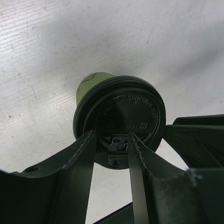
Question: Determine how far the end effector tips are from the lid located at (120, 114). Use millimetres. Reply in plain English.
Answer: Close to 20 mm.

